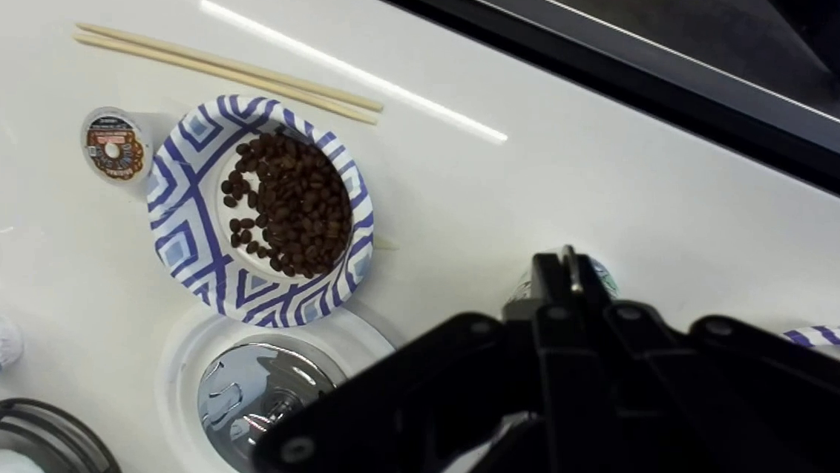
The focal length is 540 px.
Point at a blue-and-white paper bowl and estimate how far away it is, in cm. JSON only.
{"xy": [263, 298], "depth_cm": 37.4}
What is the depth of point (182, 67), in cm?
37.1
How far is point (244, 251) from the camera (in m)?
0.386
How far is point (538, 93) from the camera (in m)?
0.328
